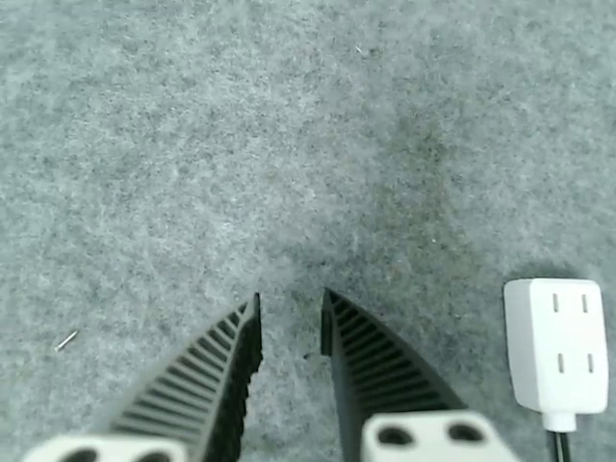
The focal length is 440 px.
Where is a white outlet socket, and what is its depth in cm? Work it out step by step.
Position in the image: (557, 341)
Edges: (551, 278), (564, 433)
Size in the image = √((564 - 551)² + (433 - 278)²) = 156 px
True size ≈ 5.1 cm
Distance = focal length × true size / size in the image = 440 × 5.1 / 156 = 14.4 cm
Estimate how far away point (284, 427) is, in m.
0.145
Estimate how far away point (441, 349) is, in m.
0.151
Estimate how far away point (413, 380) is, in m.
0.088
